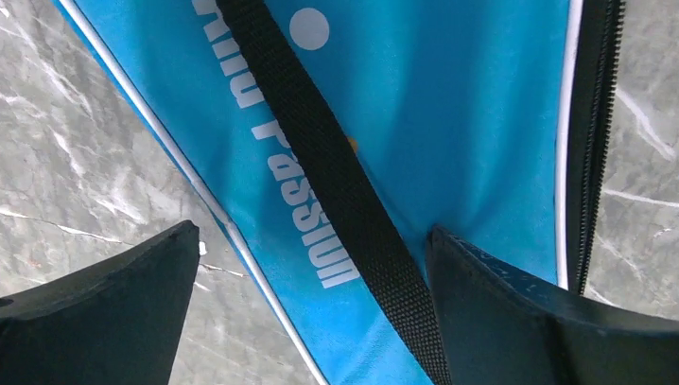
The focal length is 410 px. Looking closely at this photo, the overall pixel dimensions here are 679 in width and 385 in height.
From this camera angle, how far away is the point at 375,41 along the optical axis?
117 millimetres

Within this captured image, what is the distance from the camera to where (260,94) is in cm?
12.1

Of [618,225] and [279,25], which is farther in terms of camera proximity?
[618,225]

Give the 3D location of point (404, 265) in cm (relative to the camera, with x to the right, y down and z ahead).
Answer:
(2.3, 2.5, 14.5)

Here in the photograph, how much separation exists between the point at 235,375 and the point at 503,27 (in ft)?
0.634

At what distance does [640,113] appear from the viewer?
0.427 feet

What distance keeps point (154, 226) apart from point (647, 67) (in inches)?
7.15

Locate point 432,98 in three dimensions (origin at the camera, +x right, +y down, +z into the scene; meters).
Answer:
(0.028, -0.028, 0.124)

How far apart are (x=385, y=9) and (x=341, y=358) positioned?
133 mm

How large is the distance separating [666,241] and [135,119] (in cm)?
19.8

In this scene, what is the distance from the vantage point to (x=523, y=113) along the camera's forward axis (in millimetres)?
124

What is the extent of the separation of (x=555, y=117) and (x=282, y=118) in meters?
0.083

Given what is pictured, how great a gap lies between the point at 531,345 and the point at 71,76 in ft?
0.517

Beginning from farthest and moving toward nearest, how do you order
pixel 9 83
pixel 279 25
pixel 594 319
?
pixel 9 83 > pixel 279 25 > pixel 594 319

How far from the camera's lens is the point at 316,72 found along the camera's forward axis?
12.1cm

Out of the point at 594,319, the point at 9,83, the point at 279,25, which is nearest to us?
the point at 594,319

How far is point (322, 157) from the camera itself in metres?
0.129

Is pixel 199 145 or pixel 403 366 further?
pixel 403 366

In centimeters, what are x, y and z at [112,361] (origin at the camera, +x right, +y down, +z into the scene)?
(-5.0, 3.7, 8.9)

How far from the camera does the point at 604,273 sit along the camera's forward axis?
0.161 metres

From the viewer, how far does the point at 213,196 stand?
0.453ft

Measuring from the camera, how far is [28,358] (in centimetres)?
6.4

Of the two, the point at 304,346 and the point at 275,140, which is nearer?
the point at 275,140
